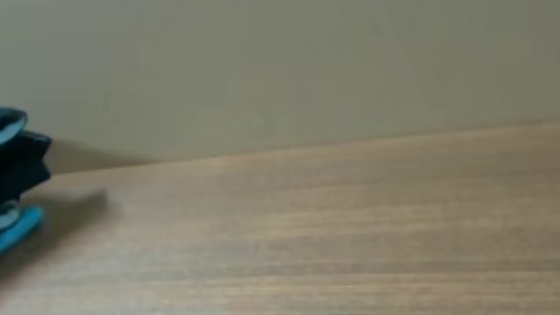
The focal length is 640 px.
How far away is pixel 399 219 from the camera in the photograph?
1.627 ft

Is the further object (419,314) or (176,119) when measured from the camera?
(176,119)

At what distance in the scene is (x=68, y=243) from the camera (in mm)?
633

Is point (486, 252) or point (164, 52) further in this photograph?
point (164, 52)

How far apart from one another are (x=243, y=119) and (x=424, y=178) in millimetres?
228

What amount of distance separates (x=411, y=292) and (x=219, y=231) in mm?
207

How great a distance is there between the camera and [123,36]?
695 millimetres

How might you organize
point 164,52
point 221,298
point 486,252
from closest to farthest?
point 486,252, point 221,298, point 164,52

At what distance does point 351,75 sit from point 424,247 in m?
0.226

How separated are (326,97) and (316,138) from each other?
0.163ft

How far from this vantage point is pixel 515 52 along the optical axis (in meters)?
0.554

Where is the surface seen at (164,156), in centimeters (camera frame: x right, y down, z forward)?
(-13.0, 0.0, 75.8)

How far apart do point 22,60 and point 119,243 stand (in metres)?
0.282

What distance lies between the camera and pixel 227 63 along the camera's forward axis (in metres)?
0.666

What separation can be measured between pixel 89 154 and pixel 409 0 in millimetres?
433

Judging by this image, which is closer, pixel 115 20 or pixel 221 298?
pixel 221 298

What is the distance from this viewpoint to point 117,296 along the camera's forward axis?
0.516m

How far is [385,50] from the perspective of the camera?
59.7 cm

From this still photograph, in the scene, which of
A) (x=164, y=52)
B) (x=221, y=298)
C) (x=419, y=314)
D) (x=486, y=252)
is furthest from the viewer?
(x=164, y=52)

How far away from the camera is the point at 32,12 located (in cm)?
72.1

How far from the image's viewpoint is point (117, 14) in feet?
2.246

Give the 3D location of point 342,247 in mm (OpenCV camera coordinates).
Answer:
(48, 69, 484)

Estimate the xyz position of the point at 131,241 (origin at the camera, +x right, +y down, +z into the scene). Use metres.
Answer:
(-0.134, 0.077, 0.597)
